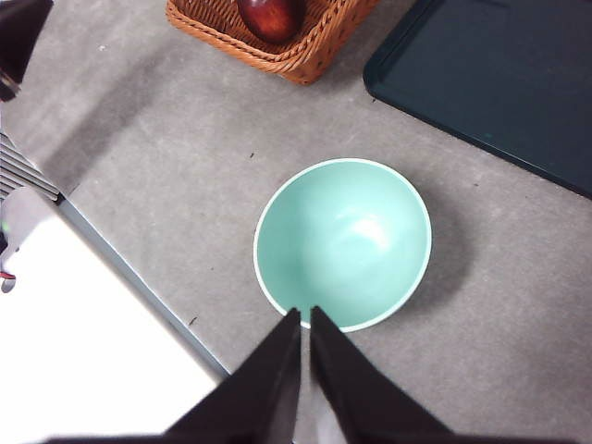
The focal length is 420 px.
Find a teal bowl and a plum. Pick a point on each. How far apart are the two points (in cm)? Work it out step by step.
Teal bowl: at (342, 243), depth: about 33.0 cm
Plum: at (270, 14), depth: about 38.8 cm
Gap across the image: about 21.8 cm
Depth gap = 38.8 - 33.0 = 5.8 cm
Distance = sqrt(gap across the image^2 + depth gap^2) = sqrt(21.8^2 + 5.8^2) = 22.6 cm
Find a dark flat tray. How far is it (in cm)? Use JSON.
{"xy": [499, 75], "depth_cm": 33.8}
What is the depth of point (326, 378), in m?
0.088
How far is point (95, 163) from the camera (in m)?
0.464
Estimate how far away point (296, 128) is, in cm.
39.1
